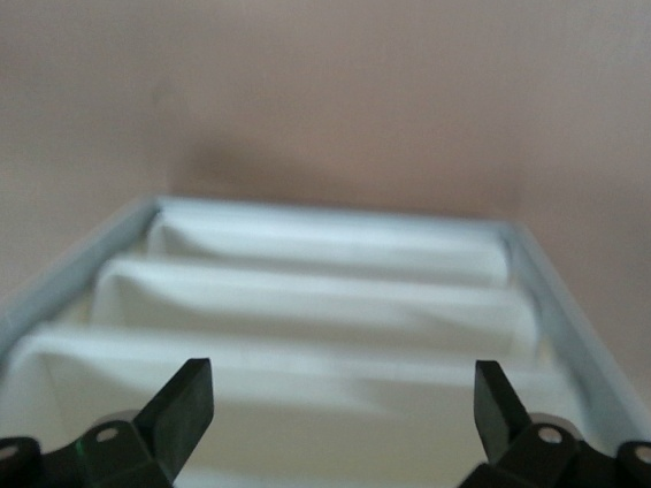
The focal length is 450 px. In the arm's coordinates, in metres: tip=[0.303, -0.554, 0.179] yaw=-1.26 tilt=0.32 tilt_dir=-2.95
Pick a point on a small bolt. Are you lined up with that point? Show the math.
Small bolt: pixel (648, 454)
Where the gripper would land: (366, 200)
Gap right in the picture ≈ 0.072 m
Gap up in the picture ≈ 0.036 m, ignoring height (the point only appears below the landing spot because of the viewpoint)
Picture right, in the arm's axes = (cos(yaw), sin(yaw)) = (cos(-1.26), sin(-1.26)) = (0.306, -0.952)
Picture up, in the arm's axes = (-sin(yaw), cos(yaw)) = (0.952, 0.306)
Move = gap right * picture right + gap up * picture up = 0.072 * (0.306, -0.952) + 0.036 * (0.952, 0.306) = (0.056, -0.058) m
Target = tip + move = (0.303, -0.554) + (0.056, -0.058) = (0.359, -0.612) m
Length of the move = sqrt(0.056^2 + (-0.058)^2) = 0.081 m
Lined up (within 0.02 m)? 0.081 >= 0.02, so no
